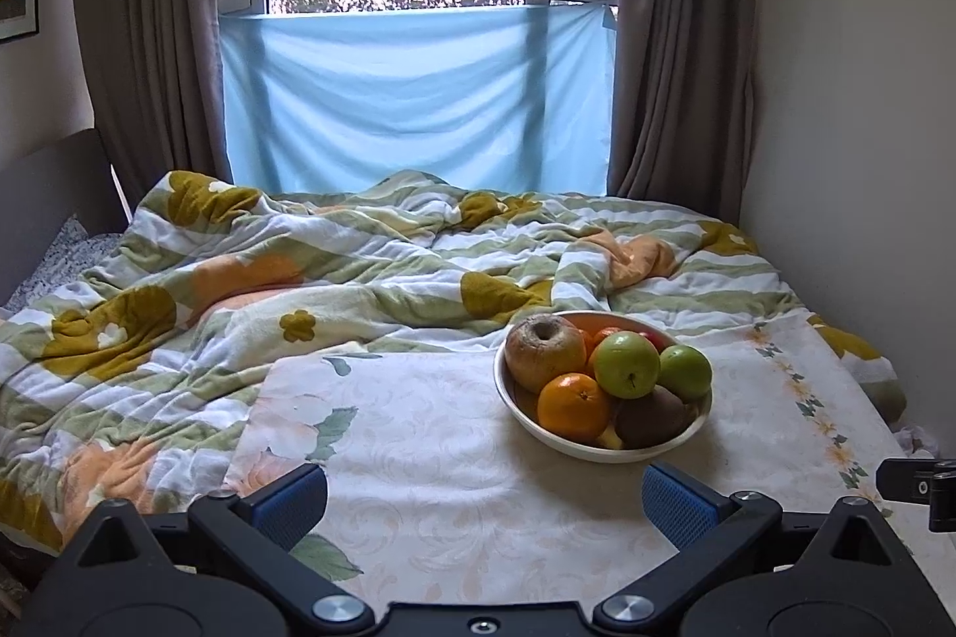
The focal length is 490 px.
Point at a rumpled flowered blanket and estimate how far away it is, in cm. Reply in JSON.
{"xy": [287, 305], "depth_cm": 82.7}
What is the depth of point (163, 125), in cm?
114.7
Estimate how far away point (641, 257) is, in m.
1.028
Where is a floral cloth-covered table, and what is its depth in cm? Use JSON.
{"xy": [432, 423], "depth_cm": 42.3}
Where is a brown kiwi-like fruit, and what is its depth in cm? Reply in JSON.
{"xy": [656, 426], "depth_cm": 37.2}
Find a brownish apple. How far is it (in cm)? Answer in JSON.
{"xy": [545, 351], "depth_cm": 40.5}
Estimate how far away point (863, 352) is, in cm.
63.4
